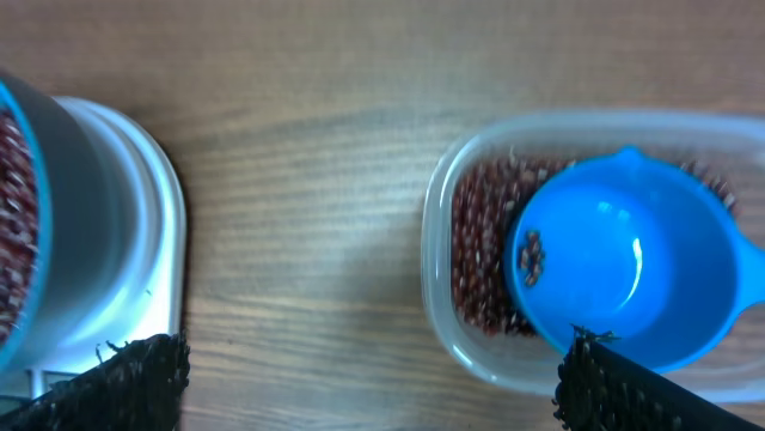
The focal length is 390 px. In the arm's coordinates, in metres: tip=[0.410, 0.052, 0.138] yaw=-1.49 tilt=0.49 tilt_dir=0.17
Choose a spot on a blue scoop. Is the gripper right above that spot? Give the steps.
Blue scoop: pixel (652, 277)
Spot straight below the gripper: (391, 285)
Offset right in the image ≈ 0.126 m
Offset up in the image ≈ 0.010 m
Image right, in the arm's axes = (cos(yaw), sin(yaw)) = (cos(-1.49), sin(-1.49)) = (0.081, -0.997)
Image up, in the arm's axes = (-sin(yaw), cos(yaw)) = (0.997, 0.081)
Move = offset right × image right + offset up × image up = 0.126 × (0.081, -0.997) + 0.010 × (0.997, 0.081) = (0.020, -0.125) m
New position = tip + move = (0.410, 0.052) + (0.020, -0.125) = (0.430, -0.073) m
Length of the move = √(0.020² + (-0.125)²) = 0.127 m
Lined up (within 0.02 m)? 0.127 ≥ 0.02, so no
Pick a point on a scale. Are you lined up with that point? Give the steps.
Scale: pixel (150, 268)
Spot straight below the gripper: (391, 285)
Offset right in the image ≈ -0.136 m
Offset up in the image ≈ 0.011 m
Image right, in the arm's axes = (cos(yaw), sin(yaw)) = (cos(-1.49), sin(-1.49)) = (0.081, -0.997)
Image up, in the arm's axes = (-sin(yaw), cos(yaw)) = (0.997, 0.081)
Move = offset right × image right + offset up × image up = -0.136 × (0.081, -0.997) + 0.011 × (0.997, 0.081) = (0.000, 0.136) m
New position = tip + move = (0.410, 0.052) + (0.000, 0.136) = (0.410, 0.188) m
Length of the move = √(0.000² + 0.136²) = 0.136 m
Lined up (within 0.02 m)? 0.136 ≥ 0.02, so no
